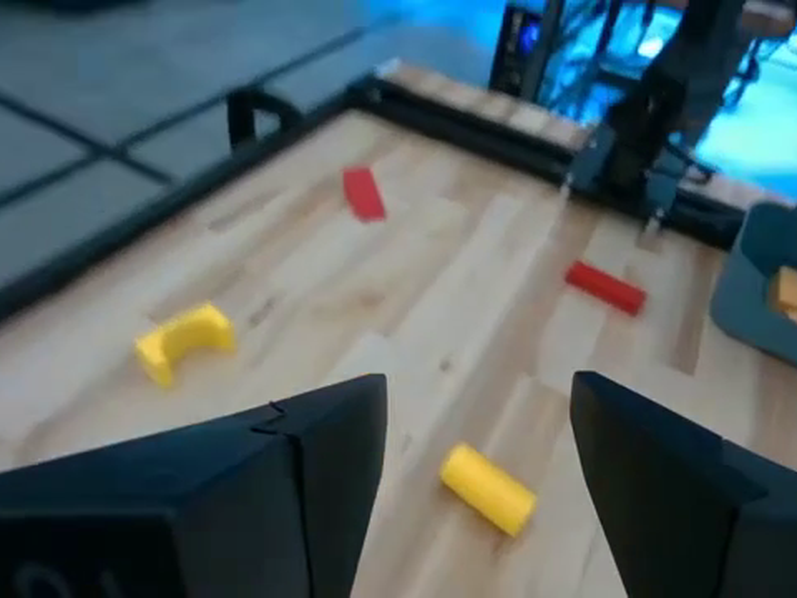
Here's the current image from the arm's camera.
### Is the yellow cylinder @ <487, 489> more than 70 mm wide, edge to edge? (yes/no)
No.

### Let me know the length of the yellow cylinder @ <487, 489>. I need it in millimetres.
About 61 mm.

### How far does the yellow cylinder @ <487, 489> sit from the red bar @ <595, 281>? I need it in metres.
About 0.262 m.

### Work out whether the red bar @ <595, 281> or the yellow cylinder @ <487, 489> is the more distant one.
The red bar.

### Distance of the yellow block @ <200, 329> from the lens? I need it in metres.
About 0.405 m.

